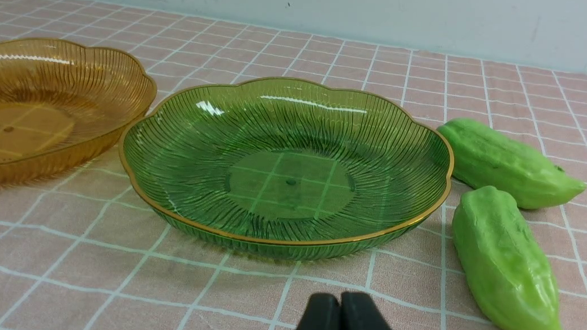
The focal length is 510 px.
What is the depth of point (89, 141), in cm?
39.6
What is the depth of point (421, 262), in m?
0.358
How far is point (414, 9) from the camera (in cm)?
70.8
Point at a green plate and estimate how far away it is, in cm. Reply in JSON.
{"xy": [312, 243], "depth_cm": 31.1}
